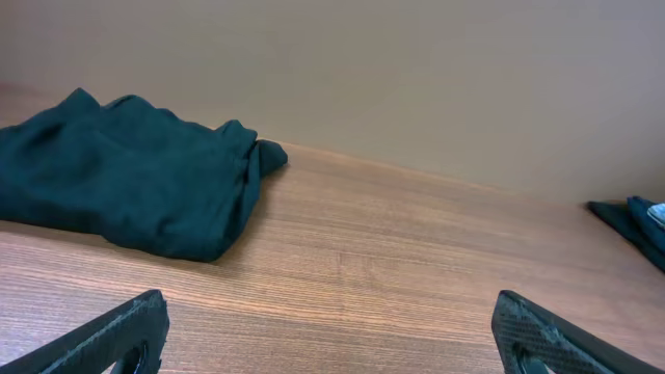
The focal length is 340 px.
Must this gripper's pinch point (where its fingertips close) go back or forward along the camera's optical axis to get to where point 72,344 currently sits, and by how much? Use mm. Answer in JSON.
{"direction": "back", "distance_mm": 31}

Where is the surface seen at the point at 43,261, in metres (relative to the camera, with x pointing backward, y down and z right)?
(-0.281, 0.062, -0.244)

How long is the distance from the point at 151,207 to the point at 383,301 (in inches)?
9.48

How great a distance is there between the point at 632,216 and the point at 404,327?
63.4cm

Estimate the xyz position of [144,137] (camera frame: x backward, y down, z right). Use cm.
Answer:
(-41.7, -6.3, -23.4)

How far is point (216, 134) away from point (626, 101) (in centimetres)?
69.5

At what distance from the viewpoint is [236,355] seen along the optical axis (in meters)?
0.255

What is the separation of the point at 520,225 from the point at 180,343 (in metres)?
0.537

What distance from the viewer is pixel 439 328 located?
32.9cm

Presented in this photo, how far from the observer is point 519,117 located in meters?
0.604

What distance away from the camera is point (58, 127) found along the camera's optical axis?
1.237 ft

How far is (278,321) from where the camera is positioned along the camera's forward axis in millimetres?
290

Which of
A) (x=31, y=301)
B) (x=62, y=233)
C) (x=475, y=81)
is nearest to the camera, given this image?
(x=31, y=301)

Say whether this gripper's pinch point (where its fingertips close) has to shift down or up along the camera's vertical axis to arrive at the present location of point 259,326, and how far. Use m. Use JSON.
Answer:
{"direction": "down", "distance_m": 0.082}

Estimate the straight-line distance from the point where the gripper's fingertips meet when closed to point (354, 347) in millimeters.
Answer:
220

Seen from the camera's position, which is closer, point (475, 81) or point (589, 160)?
point (475, 81)

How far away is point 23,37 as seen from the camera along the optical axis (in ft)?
1.645

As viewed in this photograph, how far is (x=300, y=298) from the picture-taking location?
318 millimetres

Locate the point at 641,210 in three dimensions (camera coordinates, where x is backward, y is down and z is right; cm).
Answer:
(-65.3, 4.4, 60.3)

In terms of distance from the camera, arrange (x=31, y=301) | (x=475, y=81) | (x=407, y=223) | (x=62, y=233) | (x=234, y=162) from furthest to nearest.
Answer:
(x=475, y=81), (x=407, y=223), (x=234, y=162), (x=62, y=233), (x=31, y=301)

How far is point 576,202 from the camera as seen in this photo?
2.347 feet

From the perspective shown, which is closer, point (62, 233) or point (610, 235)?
point (62, 233)

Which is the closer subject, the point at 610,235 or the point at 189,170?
the point at 189,170

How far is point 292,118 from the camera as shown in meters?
0.590

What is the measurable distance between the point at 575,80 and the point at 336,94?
408mm

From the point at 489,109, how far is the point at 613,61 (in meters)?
0.205

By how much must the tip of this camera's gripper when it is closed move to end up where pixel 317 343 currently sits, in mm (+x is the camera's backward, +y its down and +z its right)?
(-186, 96, -12)
